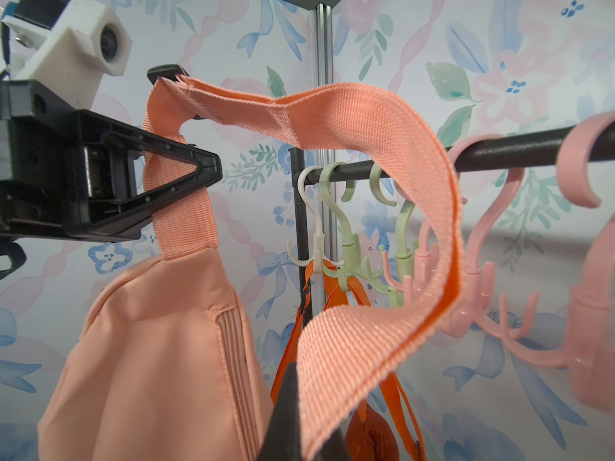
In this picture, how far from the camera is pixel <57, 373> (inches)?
17.9 in

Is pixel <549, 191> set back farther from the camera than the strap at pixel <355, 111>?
yes

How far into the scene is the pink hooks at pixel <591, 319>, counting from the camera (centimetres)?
11.6 cm

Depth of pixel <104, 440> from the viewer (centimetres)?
14.8 cm

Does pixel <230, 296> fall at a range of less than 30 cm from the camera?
yes

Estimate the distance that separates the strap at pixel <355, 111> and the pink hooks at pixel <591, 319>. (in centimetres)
14.1 cm

